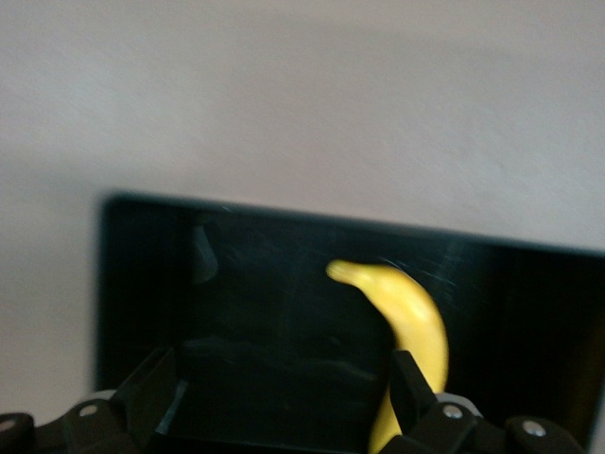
Prompt: Which way should the end effector shift to line up with the box @ (143, 285), left or right?
Response: Left.

Prompt: Give the up/down error between the gripper's forward axis and the box @ (143, 285), measured in the wrist camera view. No need to be exact.
Response: 11 mm up.

Prompt: Is the banana @ (406, 313) to your left, gripper-wise? Return a boolean.
Response: False

Prompt: How far forward along the gripper's axis does the banana @ (406, 313) sit relative to the gripper's fingertips? No need to be exact.
Response: About 118 mm.

